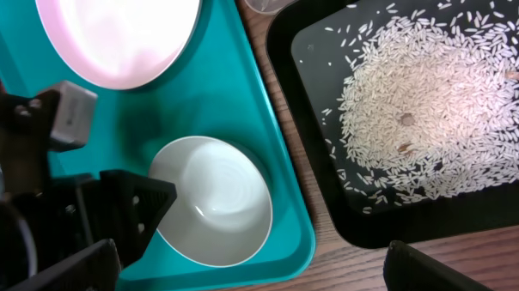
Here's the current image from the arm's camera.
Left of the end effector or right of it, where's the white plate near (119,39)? Left.
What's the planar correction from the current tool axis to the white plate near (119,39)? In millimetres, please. 131 millimeters left / 60 millimeters up.
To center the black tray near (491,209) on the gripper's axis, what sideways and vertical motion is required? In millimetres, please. 172 millimeters right / 47 millimeters down.
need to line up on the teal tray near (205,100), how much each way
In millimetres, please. 44 millimeters left / 7 millimeters up.
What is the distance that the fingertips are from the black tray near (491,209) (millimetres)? About 200 millimeters.
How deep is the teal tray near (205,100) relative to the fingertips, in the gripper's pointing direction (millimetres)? About 192 millimeters.
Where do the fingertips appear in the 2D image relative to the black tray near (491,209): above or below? Below.
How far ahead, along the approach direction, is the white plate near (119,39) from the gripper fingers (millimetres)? About 225 millimeters.
